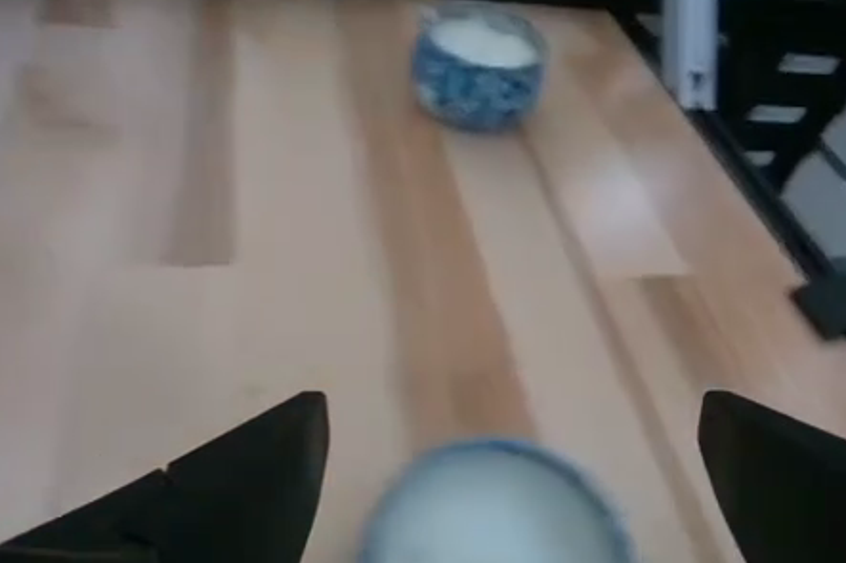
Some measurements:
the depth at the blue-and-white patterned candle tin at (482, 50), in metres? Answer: The camera is 0.296 meters from the blue-and-white patterned candle tin at (482, 50).
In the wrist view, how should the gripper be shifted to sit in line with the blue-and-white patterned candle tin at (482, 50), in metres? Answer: 0.002 meters to the left and 0.075 meters up to line up with the blue-and-white patterned candle tin at (482, 50).
